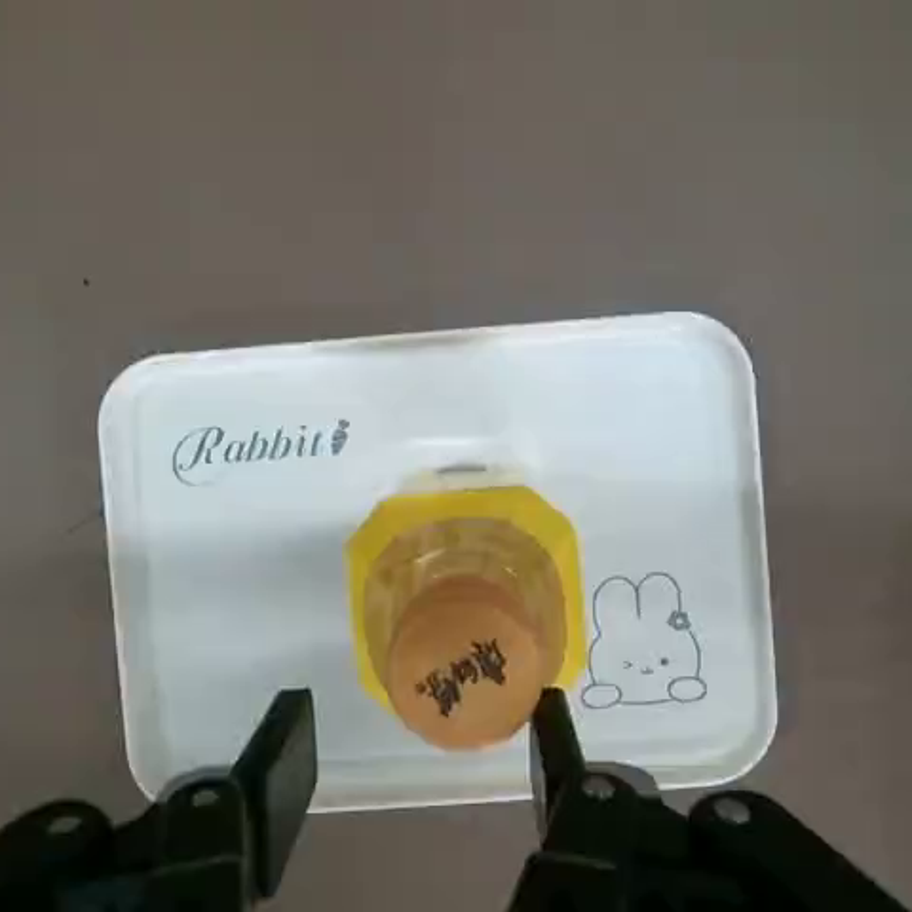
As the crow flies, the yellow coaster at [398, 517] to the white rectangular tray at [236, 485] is 7.6 in.
